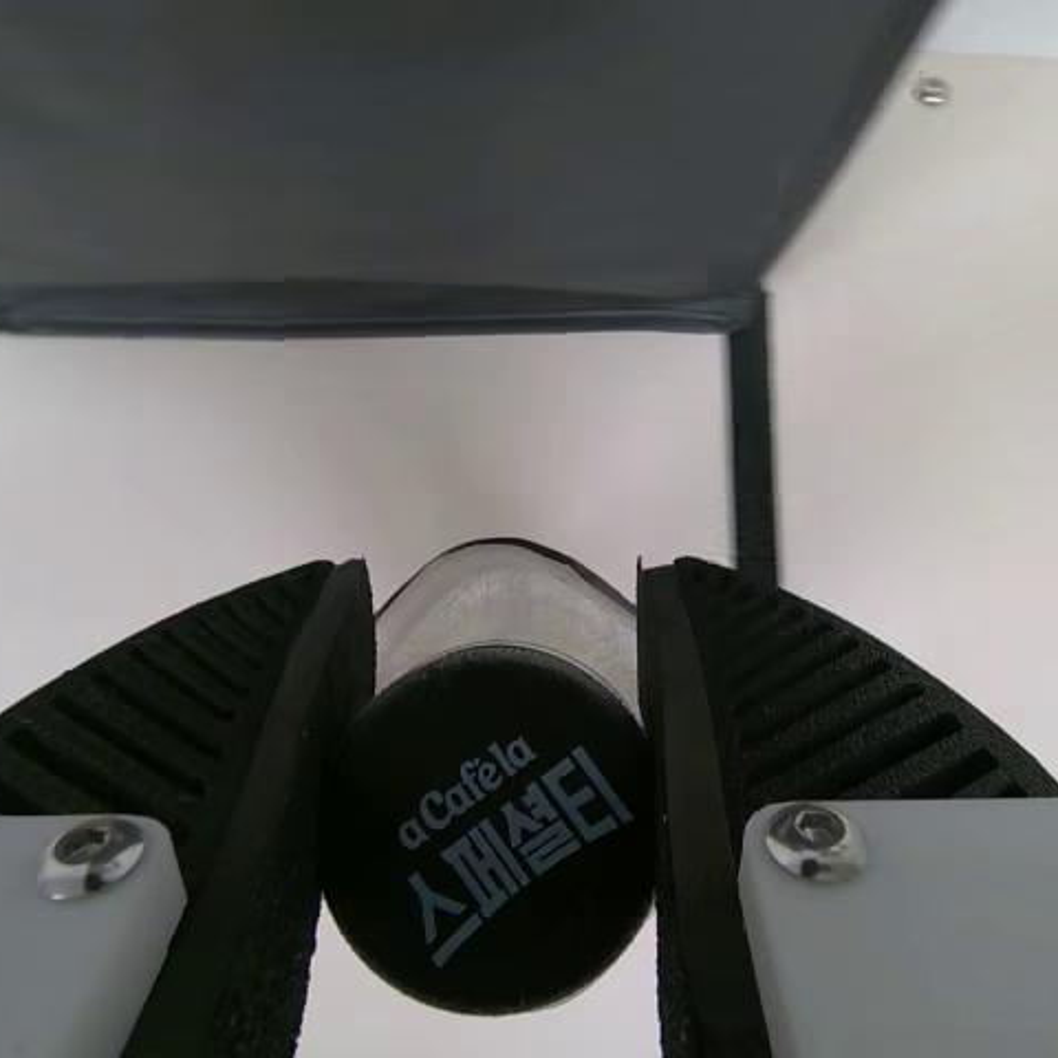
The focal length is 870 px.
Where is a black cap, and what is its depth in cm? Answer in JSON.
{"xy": [490, 787], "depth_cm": 8.9}
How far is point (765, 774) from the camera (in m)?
0.077
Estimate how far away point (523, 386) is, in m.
0.337
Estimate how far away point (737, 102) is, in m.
0.209
